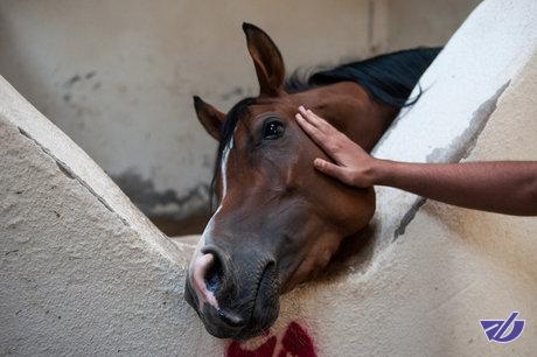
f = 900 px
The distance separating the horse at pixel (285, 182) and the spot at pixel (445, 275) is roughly 34 centimetres.
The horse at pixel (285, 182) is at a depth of 153 centimetres.
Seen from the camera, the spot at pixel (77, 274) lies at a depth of 143 centimetres.
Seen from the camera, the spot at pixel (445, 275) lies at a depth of 162 centimetres.
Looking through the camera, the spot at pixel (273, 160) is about 155 centimetres away.
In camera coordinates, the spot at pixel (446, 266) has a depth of 162 centimetres.
